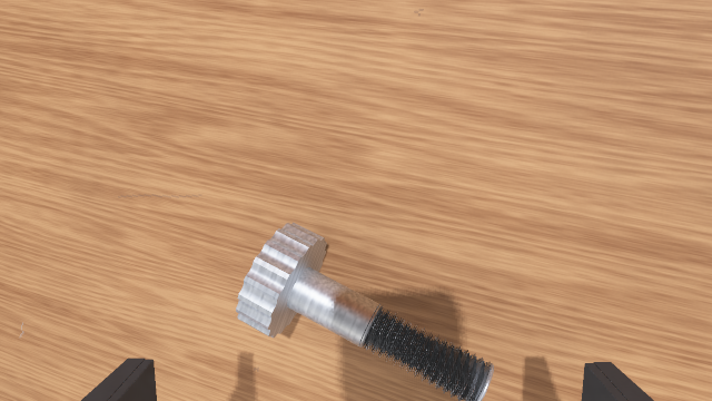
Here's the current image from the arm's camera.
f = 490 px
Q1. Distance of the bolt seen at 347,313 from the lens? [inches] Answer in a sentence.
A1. Seen from the camera, the bolt seen at 347,313 lies at a depth of 6.2 in.

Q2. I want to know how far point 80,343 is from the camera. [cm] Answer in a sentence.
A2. The distance between the lens and point 80,343 is 23.5 cm.

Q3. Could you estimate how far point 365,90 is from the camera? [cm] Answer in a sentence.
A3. In this image, the depth of point 365,90 is roughly 17.1 cm.

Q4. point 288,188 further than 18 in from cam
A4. No.

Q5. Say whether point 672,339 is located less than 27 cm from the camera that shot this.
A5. Yes.

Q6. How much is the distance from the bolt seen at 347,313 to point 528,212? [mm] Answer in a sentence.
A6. From the bolt seen at 347,313 to point 528,212 it is 68 mm.

